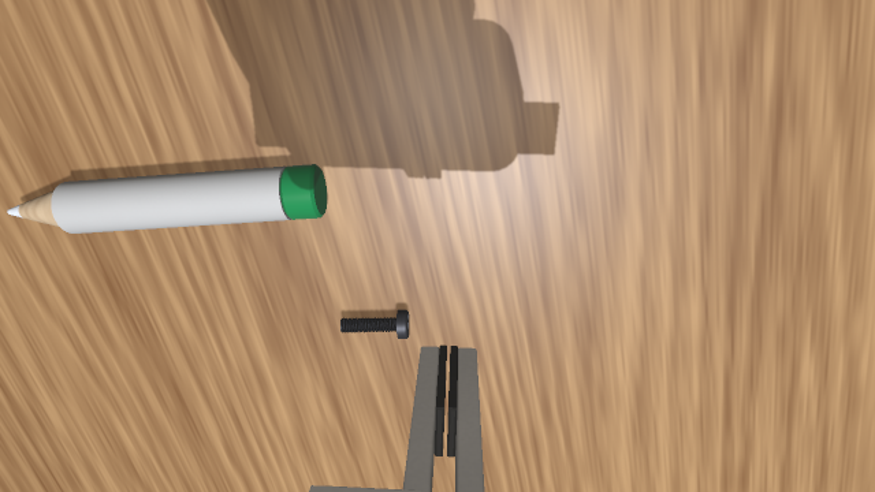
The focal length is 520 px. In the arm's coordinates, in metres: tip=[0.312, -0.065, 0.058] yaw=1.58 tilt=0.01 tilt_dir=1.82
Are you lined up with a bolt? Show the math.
Bolt: at (379, 324)
Going straight down, the gripper lands at: (452, 216)
Gap right in the image ≈ -0.026 m
Gap up in the image ≈ -0.042 m
Image right, in the arm's axes = (cos(yaw), sin(yaw)) = (cos(1.58), sin(1.58)) = (-0.009, 1.000)
Image up, in the arm's axes = (-sin(yaw), cos(yaw)) = (-1.000, -0.009)
Move = gap right * image right + gap up * image up = -0.026 * (-0.009, 1.000) + (-0.042) * (-1.000, -0.009) = (0.042, -0.026) m
New position = tip + move = (0.312, -0.065) + (0.042, -0.026) = (0.354, -0.091) m
Distance to move = sqrt(0.042^2 + (-0.026)^2) = 0.049 m
Lined up (within 0.02 m)? 0.049 >= 0.02, so no
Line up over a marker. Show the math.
Marker: at (182, 200)
Going straight down, the gripper lands at: (452, 216)
Gap right in the image ≈ -0.091 m
Gap up in the image ≈ 0.009 m
Image right, in the arm's axes = (cos(yaw), sin(yaw)) = (cos(1.58), sin(1.58)) = (-0.009, 1.000)
Image up, in the arm's axes = (-sin(yaw), cos(yaw)) = (-1.000, -0.009)
Move = gap right * image right + gap up * image up = -0.091 * (-0.009, 1.000) + 0.009 * (-1.000, -0.009) = (-0.008, -0.091) m
New position = tip + move = (0.312, -0.065) + (-0.008, -0.091) = (0.304, -0.156) m
Distance to move = sqrt((-0.008)^2 + (-0.091)^2) = 0.091 m
Lined up before moving (within 0.02 m)? 0.091 >= 0.02, so no
